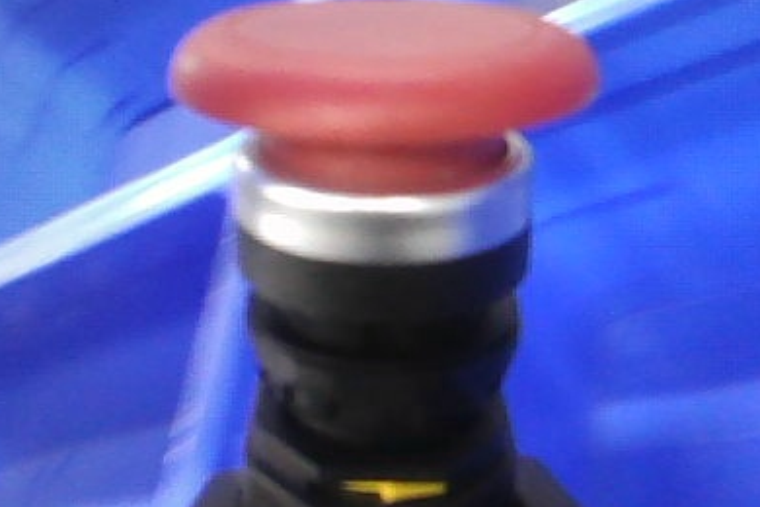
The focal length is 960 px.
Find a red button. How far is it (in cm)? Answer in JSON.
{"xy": [375, 96], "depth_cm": 7.5}
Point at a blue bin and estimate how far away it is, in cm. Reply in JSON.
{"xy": [751, 369], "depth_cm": 37.7}
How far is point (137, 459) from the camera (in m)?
0.60
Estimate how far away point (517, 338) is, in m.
0.09
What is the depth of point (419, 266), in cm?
8.1
